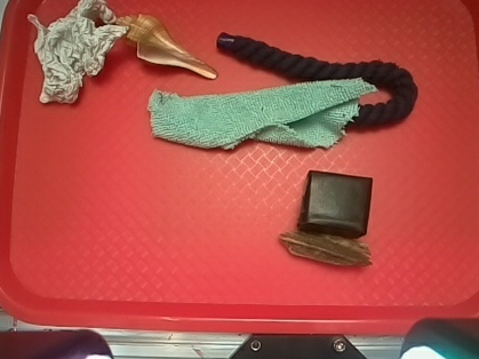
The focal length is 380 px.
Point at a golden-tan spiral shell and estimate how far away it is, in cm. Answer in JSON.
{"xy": [167, 48], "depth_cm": 30.8}
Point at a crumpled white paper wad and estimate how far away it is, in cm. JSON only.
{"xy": [70, 46], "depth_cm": 30.7}
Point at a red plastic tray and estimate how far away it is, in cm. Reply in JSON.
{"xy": [239, 271], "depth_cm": 30.3}
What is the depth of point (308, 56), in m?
0.32
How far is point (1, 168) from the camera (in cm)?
30.5
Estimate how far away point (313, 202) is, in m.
0.28
